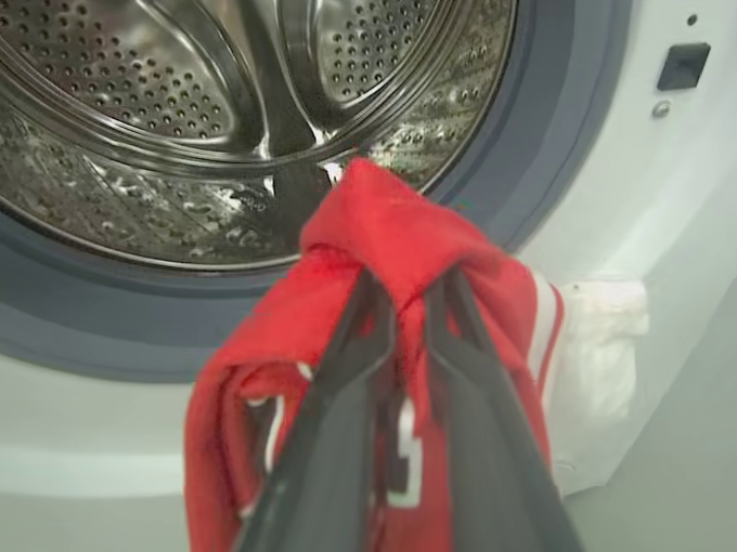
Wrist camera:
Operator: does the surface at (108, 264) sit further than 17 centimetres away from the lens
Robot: yes
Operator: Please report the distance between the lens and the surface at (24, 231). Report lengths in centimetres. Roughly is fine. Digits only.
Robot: 31
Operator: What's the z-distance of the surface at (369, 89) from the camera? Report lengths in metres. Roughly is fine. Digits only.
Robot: 0.64
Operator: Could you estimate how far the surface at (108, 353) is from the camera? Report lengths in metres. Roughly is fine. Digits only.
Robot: 0.29
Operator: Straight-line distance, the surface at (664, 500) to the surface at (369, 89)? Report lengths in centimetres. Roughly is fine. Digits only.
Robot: 58
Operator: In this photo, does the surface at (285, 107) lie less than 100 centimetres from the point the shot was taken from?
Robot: yes
